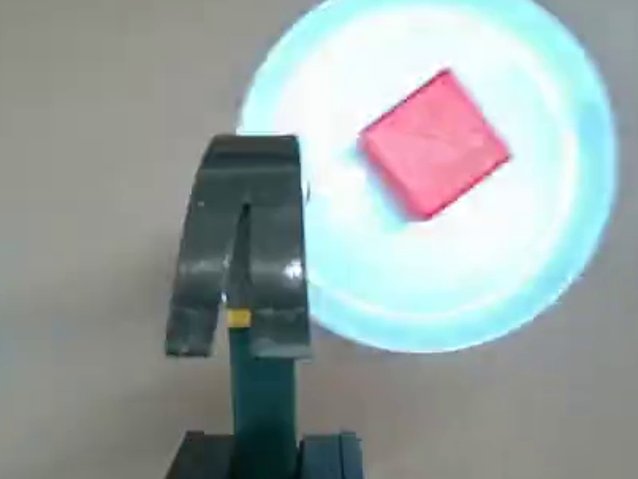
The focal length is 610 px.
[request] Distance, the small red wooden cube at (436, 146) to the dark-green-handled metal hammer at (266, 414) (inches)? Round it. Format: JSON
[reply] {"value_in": 7}
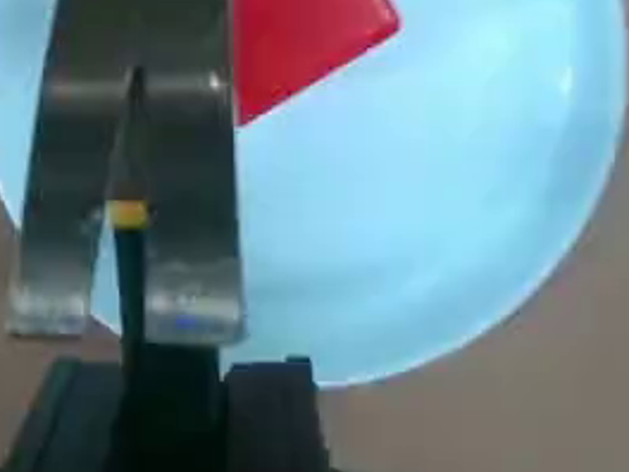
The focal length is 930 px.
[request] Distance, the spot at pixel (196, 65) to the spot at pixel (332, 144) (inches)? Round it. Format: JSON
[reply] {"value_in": 7}
